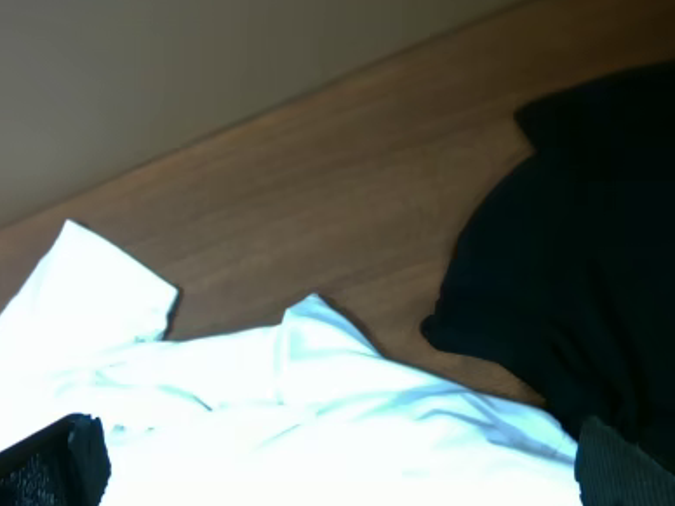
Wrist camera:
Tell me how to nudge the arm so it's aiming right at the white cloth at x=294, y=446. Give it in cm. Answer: Left 4.0 centimetres / down 28.0 centimetres
